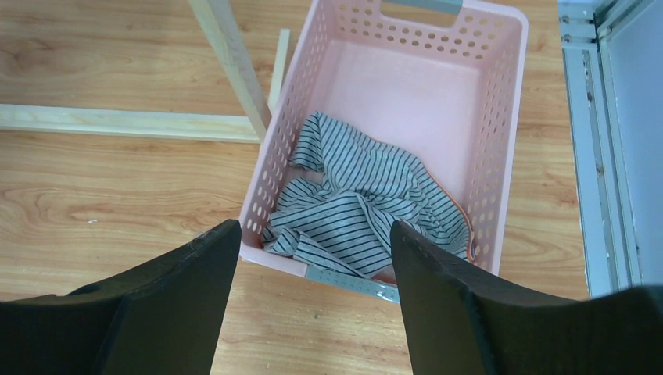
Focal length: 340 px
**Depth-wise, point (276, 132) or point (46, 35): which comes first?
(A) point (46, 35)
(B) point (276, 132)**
B

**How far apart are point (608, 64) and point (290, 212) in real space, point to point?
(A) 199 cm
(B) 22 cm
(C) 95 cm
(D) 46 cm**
D

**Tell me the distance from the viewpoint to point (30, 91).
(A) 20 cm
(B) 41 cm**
B

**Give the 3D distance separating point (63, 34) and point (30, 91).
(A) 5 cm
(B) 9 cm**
B

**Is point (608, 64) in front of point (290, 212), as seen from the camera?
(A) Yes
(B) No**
B

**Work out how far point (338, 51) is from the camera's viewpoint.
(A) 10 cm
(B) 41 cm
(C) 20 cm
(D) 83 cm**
B

